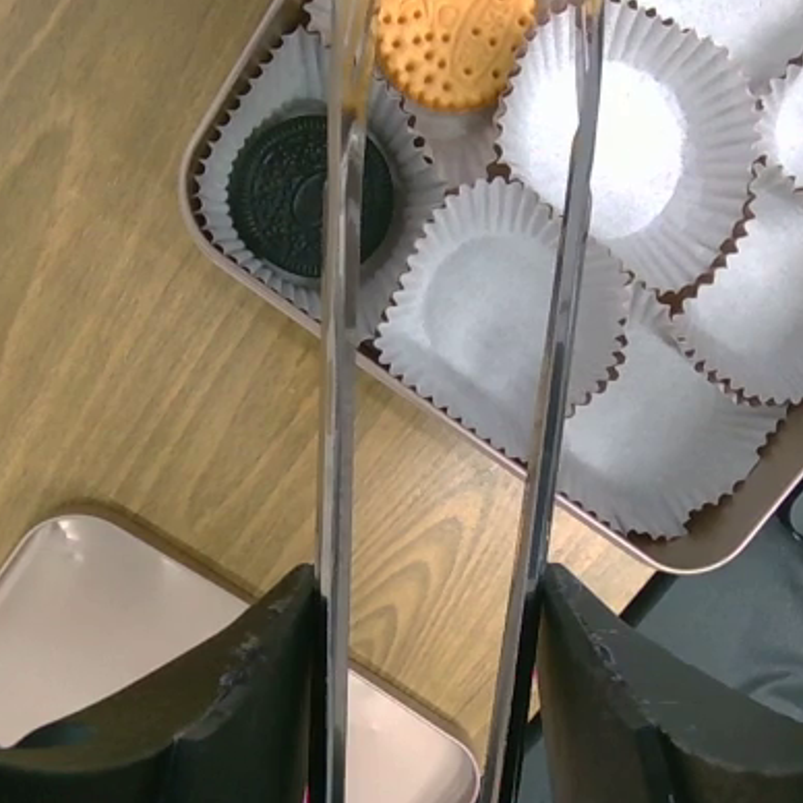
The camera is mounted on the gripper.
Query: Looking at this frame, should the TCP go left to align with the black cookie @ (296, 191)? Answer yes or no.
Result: Yes.
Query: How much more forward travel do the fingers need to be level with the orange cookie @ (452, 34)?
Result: 6.5 in ahead.
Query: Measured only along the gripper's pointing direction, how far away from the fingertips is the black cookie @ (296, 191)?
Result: Still 5.3 in.
